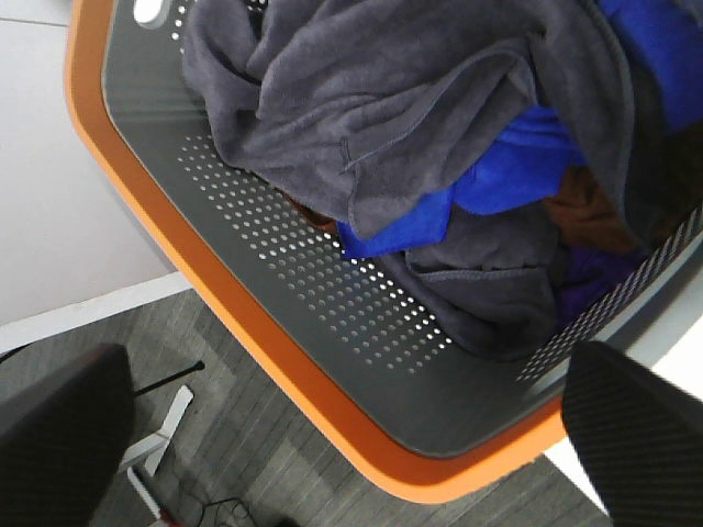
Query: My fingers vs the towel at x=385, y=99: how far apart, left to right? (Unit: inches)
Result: right 1.0 in
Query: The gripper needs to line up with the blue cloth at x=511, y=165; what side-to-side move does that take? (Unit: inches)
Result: right 4.1 in
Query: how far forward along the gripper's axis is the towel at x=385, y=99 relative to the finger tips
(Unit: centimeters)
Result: 25.9 cm
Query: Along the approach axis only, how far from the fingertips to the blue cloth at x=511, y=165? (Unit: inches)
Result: 9.0 in
